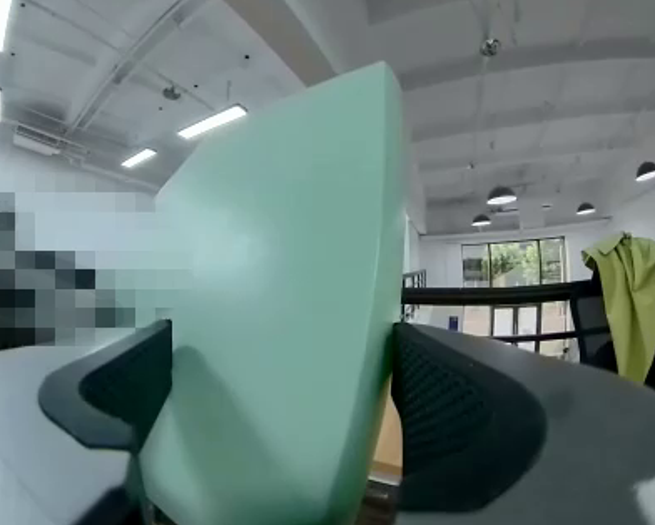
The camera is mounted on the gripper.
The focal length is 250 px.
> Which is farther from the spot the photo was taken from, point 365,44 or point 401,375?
Point 365,44.
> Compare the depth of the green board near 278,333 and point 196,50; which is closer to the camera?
The green board near 278,333.
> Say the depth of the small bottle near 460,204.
I can't spot any small bottle.
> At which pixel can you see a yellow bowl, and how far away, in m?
I can't see the yellow bowl here.
